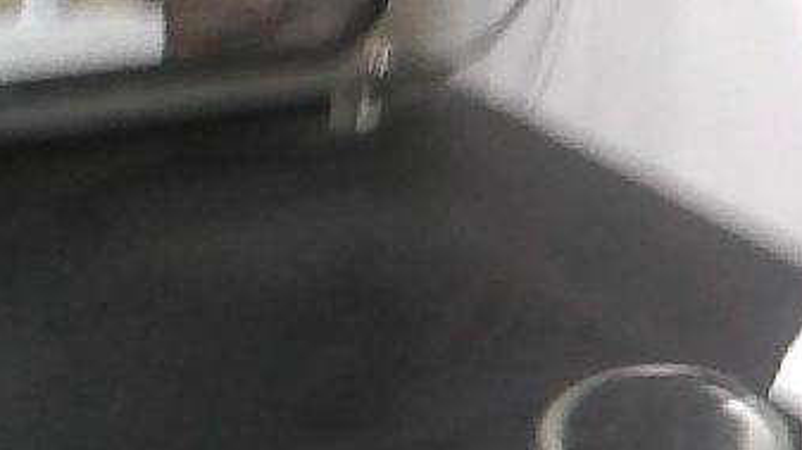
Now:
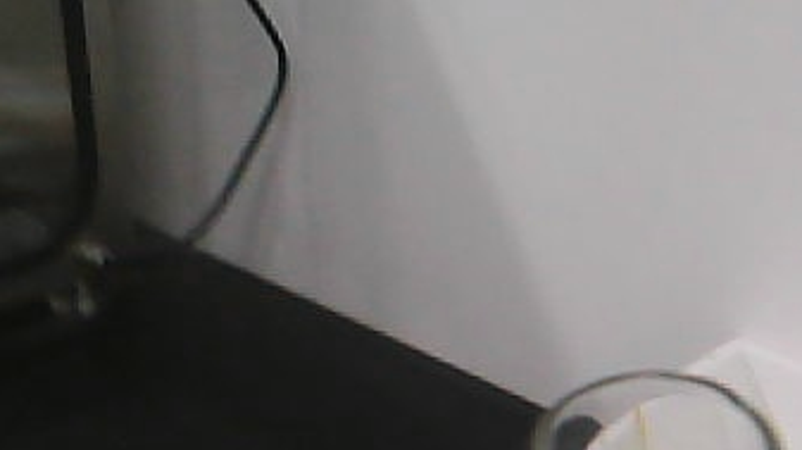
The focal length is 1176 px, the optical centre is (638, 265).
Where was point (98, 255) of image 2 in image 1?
[385, 54]
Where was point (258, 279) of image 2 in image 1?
[532, 116]
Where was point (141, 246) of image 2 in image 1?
[424, 67]
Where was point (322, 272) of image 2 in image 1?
[599, 108]
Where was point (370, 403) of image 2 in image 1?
[635, 241]
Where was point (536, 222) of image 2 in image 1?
out of view
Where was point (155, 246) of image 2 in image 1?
[437, 72]
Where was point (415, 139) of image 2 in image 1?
out of view
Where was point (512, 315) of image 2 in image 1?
out of view
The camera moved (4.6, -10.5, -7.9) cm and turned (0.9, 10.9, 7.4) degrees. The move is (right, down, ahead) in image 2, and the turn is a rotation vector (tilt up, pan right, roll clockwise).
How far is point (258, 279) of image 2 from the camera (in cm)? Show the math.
Same point in image 1: (532, 116)
Lens distortion: small
Corrected for the turn = (532, 116) rotated by (-0.9, -10.9, -7.4) degrees = (283, 160)
Parallax in y = 160 − 279 = -119 px
Pixels from centre = 160 − 265 = -105 px
Depth = (focal length × move down − pixels from centre × move ahead) ÷ parallax = (1176 × (-10.5) − (-105) × (-7.9)) ÷ (-119) = (-12348 − 829.5) ÷ (-119) = -13177.5 ÷ (-119) = 110.7 cm
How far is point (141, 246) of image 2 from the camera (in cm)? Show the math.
Same point in image 1: (424, 67)
Lens distortion: small
Corrected for the turn = (424, 67) rotated by (-0.9, -10.9, -7.4) degrees = (158, 121)
Parallax in y = 121 − 246 = -125 px
Pixels from centre = 121 − 265 = -144 px
Depth = (focal length × move down − pixels from centre × move ahead) ÷ parallax = (1176 × (-10.5) − (-144) × (-7.9)) ÷ (-125) = (-12348 − 1137.6) ÷ (-125) = -13485.6 ÷ (-125) = 107.9 cm
